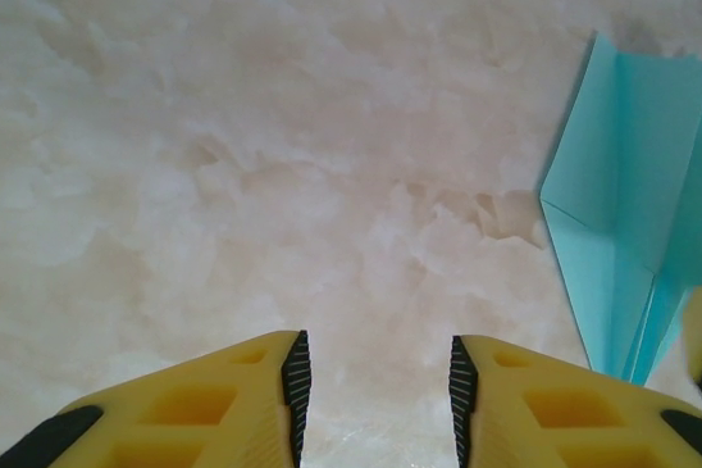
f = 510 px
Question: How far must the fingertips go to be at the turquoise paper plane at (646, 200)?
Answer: About 22.6 cm.

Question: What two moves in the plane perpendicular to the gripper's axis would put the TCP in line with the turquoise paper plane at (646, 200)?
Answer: 14.2 cm right, 5.8 cm down.

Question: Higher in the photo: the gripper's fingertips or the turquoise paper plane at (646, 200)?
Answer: The turquoise paper plane at (646, 200).

